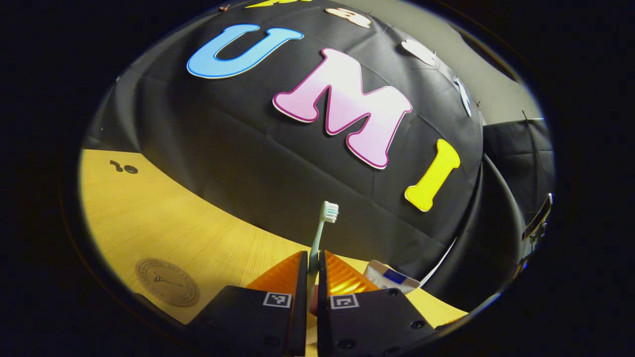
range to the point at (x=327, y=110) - 34.9 centimeters
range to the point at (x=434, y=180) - 46.8 centimeters
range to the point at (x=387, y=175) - 42.2 centimeters
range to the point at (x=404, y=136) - 40.8 centimeters
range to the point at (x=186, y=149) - 30.7 centimeters
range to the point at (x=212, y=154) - 32.6 centimeters
